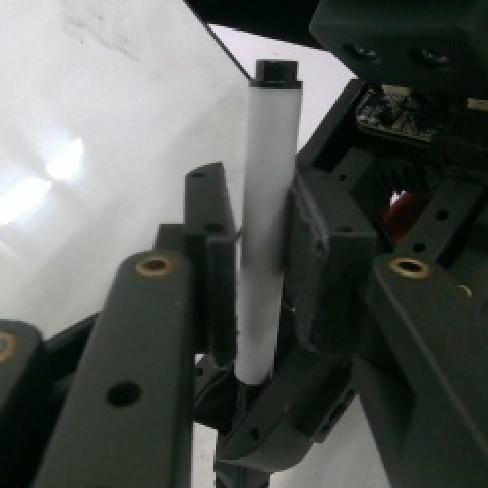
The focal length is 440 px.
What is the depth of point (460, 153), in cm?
11.4
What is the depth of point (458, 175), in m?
0.115
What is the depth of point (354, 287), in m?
0.079
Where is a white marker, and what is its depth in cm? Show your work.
Position in the image: (265, 232)
Endpoints: (256, 383), (277, 59)
Size in the image = √((277 - 256)² + (383 - 59)²) = 325 px
Actual size ≈ 7.7 cm
Depth = focal length · actual size / size in the image = 440 · 7.7 / 325 = 10.4 cm
